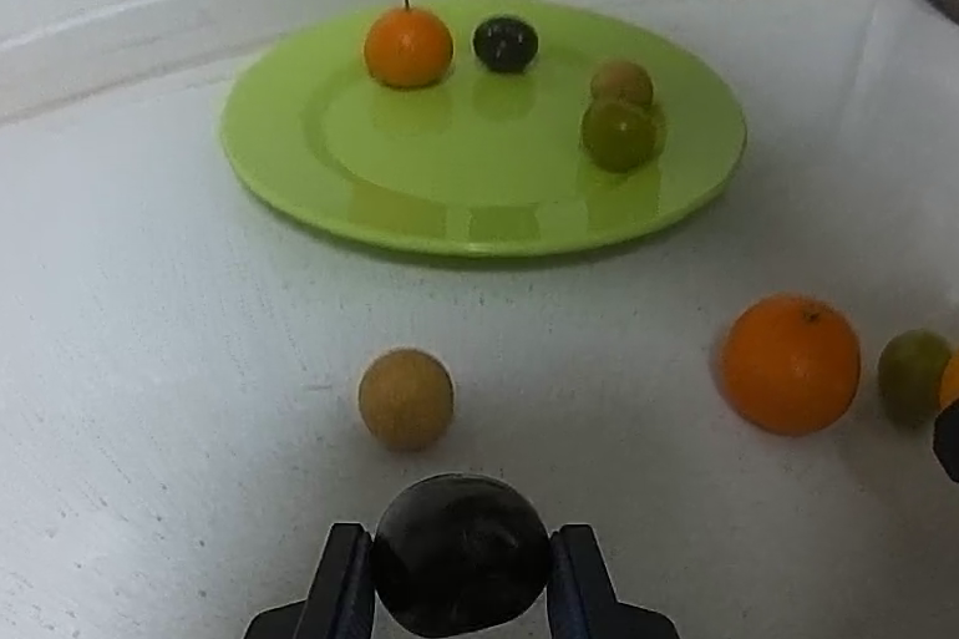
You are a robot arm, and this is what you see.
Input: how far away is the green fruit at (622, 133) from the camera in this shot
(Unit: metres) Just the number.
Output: 0.274
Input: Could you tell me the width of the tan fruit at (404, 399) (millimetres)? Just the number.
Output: 25
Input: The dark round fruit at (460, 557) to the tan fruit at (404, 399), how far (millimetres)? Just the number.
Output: 86
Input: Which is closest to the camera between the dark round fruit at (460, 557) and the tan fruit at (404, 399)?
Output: dark round fruit
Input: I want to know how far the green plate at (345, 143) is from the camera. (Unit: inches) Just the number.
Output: 11.9
